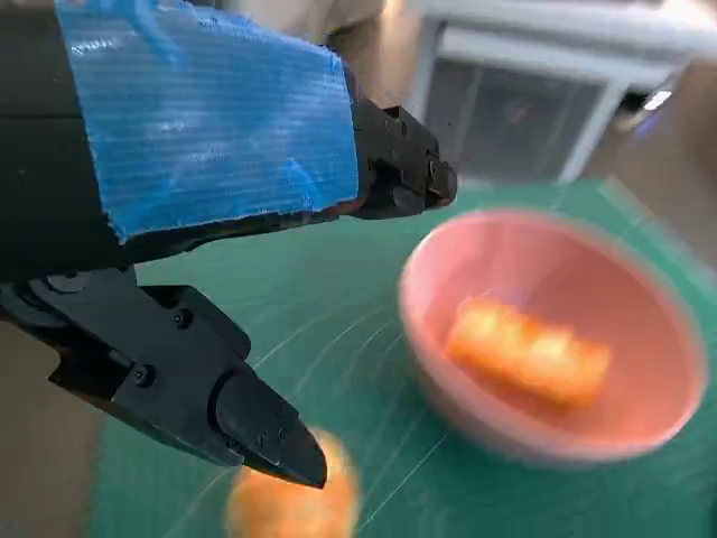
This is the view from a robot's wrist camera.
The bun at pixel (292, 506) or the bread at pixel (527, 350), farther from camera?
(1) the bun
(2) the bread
2
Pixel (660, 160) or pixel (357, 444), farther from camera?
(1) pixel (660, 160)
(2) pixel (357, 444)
1
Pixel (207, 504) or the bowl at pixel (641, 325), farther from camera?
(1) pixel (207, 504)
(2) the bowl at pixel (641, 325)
2
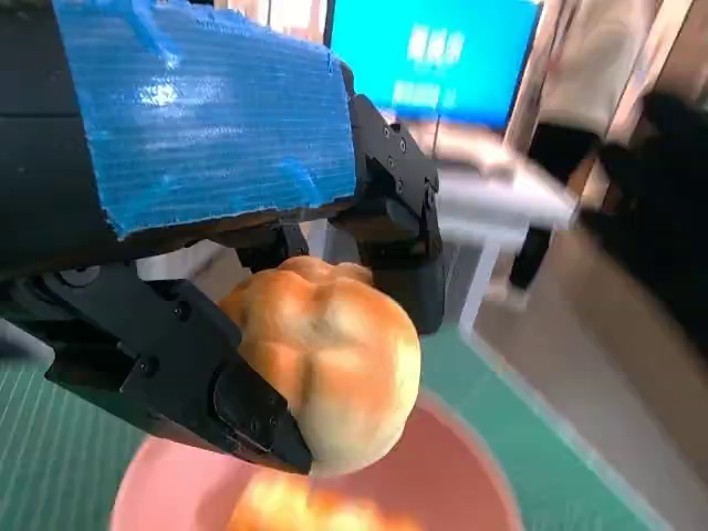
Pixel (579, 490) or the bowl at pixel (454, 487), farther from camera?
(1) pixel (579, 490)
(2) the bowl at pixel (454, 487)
1
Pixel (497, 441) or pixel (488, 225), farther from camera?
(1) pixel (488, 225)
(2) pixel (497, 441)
1
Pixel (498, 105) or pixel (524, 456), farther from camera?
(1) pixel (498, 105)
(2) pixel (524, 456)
1
